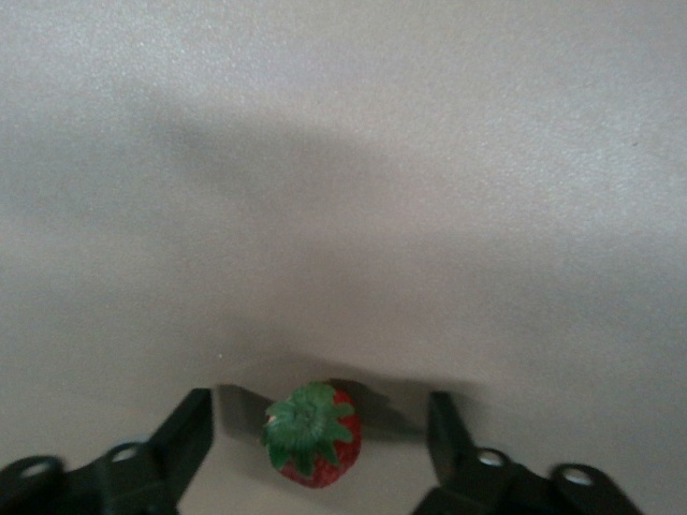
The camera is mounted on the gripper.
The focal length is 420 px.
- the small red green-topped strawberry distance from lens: 5 inches.
